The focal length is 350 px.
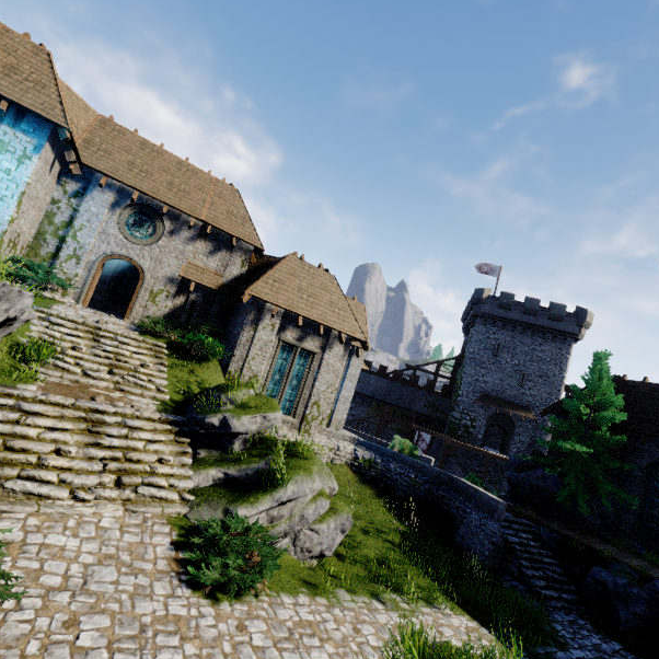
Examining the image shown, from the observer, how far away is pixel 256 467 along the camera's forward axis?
10163mm

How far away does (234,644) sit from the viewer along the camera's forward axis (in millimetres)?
5963

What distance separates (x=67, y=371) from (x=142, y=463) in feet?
13.4

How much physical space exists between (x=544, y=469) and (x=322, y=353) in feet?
42.1

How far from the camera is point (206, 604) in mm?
6579

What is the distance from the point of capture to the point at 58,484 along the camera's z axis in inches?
297

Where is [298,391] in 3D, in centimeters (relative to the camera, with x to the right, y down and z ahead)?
(-160, 314, 1776)

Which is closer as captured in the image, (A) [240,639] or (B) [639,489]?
(A) [240,639]

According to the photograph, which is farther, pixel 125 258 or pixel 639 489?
pixel 639 489

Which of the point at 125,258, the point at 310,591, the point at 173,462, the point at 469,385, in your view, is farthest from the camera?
the point at 469,385

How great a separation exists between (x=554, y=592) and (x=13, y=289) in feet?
64.0

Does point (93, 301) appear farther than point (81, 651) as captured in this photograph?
Yes

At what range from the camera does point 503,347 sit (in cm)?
3920

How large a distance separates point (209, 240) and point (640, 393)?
26.3 m

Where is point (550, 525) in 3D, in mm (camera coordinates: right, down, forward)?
(10303, 9192, 16660)

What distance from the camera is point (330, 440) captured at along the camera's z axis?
1987 centimetres

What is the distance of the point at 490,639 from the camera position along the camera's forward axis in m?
9.64

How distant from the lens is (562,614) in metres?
12.7

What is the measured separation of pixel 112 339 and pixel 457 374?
40.4 metres

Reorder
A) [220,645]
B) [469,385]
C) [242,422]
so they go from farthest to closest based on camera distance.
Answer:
[469,385] → [242,422] → [220,645]

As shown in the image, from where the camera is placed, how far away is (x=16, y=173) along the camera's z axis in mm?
12009

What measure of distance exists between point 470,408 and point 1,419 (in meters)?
38.9

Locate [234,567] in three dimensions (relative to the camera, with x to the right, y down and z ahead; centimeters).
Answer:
(-203, 508, 745)
